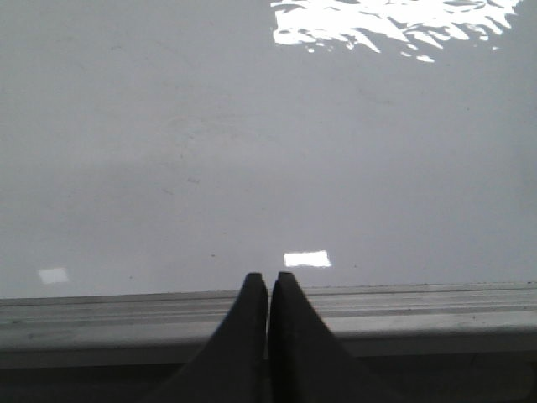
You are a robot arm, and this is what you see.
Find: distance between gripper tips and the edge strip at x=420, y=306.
About 0.089 m
